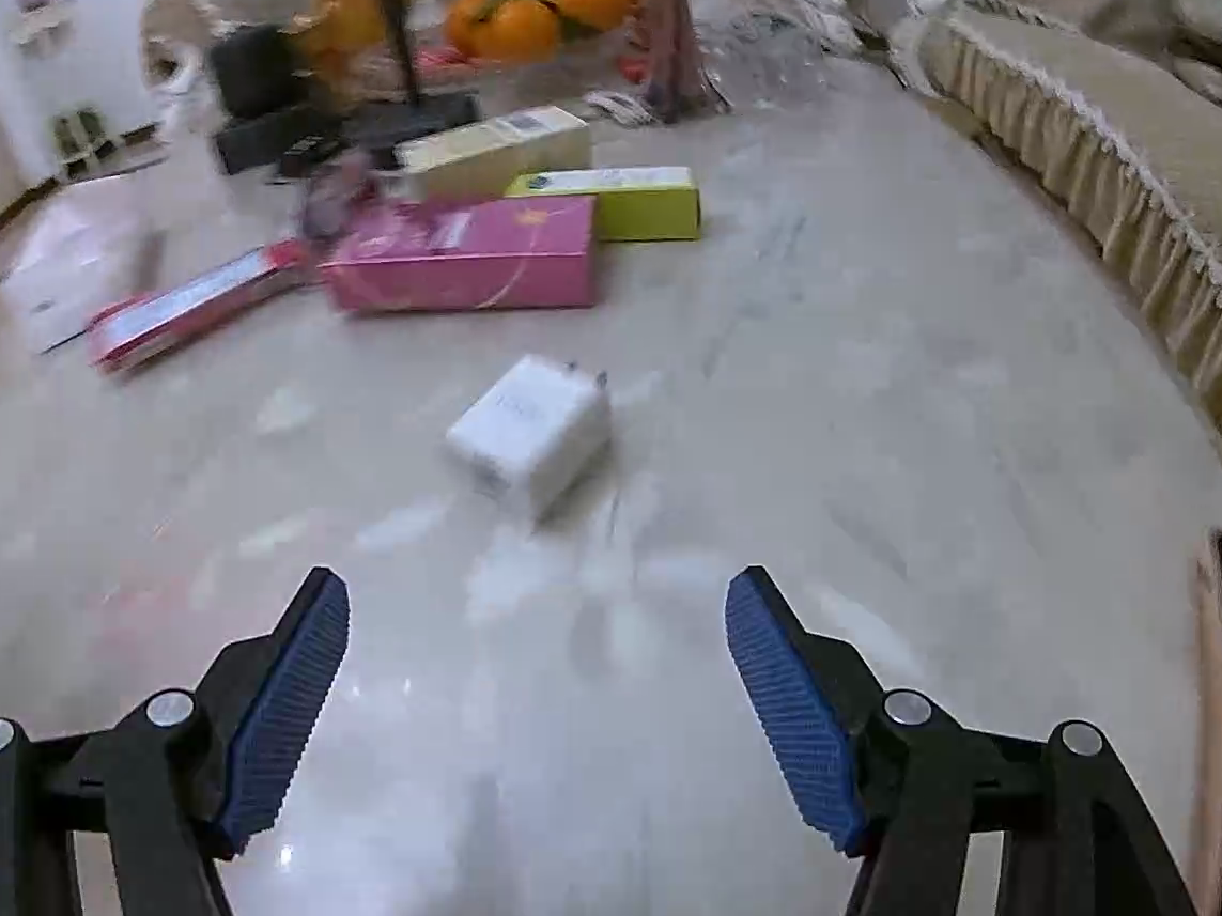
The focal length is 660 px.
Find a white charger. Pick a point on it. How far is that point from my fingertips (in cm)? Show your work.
Where the fingertips would meet: at (545, 589), depth ≈ 12.9 cm
White charger: at (532, 434), depth ≈ 19.4 cm
Ahead = object depth - fingertip depth = 19.4 - 12.9 = 6.5 cm
Right of the fingertips ≈ -0.3 cm
Down from the fingertips ≈ -2.9 cm
Straight-line distance = √(ahead² + right² + down²) = √(6.5² + (-0.3)² + (-2.9)²) = 7.1 cm
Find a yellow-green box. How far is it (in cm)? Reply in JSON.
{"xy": [639, 203], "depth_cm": 30.7}
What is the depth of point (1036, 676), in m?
0.132
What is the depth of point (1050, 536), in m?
0.162
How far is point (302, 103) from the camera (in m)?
0.504
